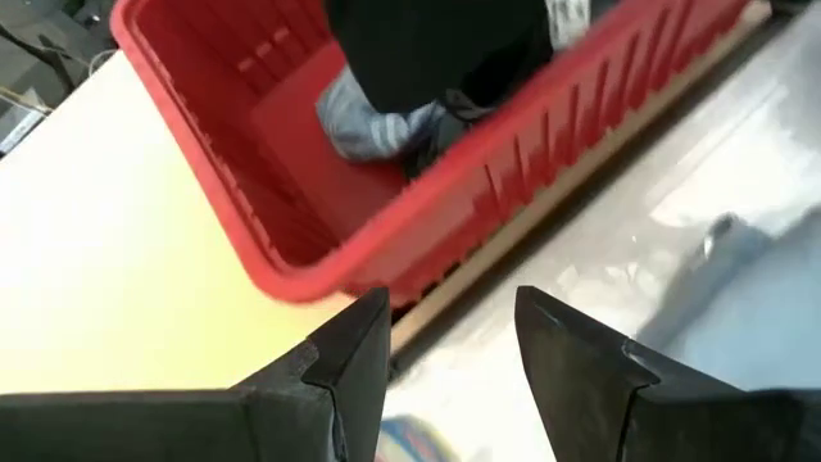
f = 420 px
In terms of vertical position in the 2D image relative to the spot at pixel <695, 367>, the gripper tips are further up.
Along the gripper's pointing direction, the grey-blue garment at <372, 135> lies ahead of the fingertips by 35 centimeters.
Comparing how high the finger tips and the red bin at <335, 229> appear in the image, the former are lower.
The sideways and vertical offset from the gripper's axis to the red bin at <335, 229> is 11 centimeters to the left and 11 centimeters down.
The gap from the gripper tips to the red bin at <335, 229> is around 40 centimeters.
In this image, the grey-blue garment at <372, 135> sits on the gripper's left.
